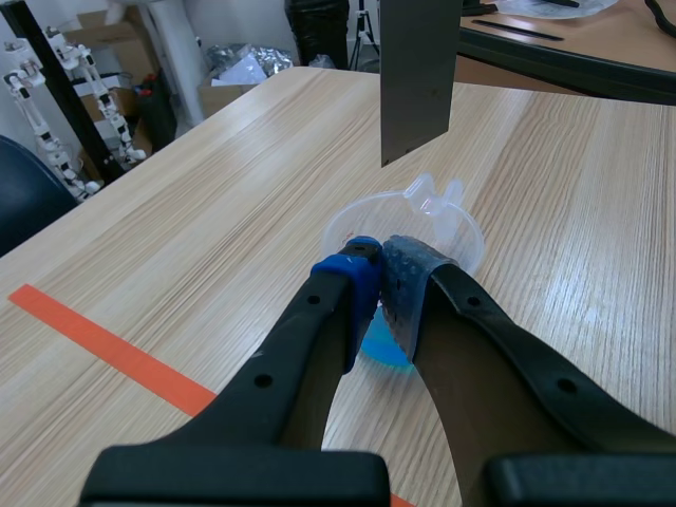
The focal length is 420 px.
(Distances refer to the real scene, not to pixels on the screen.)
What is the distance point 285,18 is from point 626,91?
2225mm

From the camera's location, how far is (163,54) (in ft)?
7.233

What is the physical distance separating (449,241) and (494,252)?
0.341 ft

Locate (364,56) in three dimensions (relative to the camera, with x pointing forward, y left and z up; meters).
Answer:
(2.455, -0.139, 1.216)

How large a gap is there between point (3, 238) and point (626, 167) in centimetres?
72.3

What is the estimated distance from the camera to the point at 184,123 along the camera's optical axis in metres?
2.341

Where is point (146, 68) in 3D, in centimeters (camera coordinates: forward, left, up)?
(218.3, 103.6, 102.5)

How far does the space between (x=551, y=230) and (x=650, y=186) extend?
0.398ft

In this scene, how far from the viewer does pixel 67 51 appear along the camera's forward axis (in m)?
1.553

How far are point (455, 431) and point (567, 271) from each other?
27.7 cm

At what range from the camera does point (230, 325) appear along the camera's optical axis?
1.052 ft

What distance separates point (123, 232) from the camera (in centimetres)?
42.1

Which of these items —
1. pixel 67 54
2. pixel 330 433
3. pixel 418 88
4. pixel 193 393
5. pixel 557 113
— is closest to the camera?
pixel 418 88

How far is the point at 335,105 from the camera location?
58.4 cm

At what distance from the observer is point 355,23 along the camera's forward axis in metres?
2.298

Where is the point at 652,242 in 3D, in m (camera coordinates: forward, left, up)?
(0.338, -0.255, 0.015)

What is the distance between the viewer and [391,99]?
0.211 meters

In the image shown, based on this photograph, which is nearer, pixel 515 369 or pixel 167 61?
pixel 515 369

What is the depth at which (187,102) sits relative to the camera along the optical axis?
88.40 inches

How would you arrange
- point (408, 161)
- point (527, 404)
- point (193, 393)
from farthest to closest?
1. point (408, 161)
2. point (193, 393)
3. point (527, 404)

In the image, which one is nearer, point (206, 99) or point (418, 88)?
point (418, 88)

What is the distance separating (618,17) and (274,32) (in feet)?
6.798
